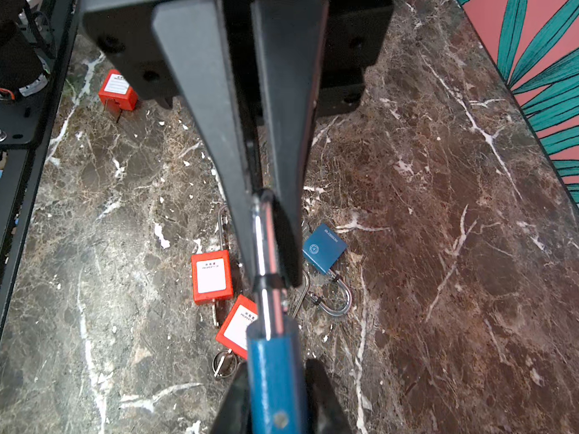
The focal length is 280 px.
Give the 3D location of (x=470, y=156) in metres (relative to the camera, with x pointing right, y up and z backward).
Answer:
(0.267, 0.084, -0.435)

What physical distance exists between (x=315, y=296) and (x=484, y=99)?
0.44 metres

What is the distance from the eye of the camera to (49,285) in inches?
10.90

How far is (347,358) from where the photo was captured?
29.8cm

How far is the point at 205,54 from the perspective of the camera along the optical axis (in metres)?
0.08

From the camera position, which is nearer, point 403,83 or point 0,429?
point 0,429

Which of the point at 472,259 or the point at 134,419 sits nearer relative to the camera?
the point at 134,419

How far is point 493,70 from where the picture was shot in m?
0.53

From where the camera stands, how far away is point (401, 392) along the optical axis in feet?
0.97

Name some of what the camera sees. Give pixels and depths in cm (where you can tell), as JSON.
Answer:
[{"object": "silver shackle", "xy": [266, 250], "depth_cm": 7.0}, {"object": "small key ring", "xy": [224, 363]}]

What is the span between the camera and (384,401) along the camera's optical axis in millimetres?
289

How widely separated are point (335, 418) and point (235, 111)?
0.08m

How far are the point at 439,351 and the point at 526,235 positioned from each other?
208 mm

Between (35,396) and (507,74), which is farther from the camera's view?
(507,74)

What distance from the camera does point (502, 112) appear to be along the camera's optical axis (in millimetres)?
486

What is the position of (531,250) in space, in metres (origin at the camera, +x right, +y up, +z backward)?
(0.315, -0.040, -0.387)

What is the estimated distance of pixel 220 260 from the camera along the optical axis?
0.967 feet

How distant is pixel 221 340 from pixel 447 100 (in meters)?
0.48
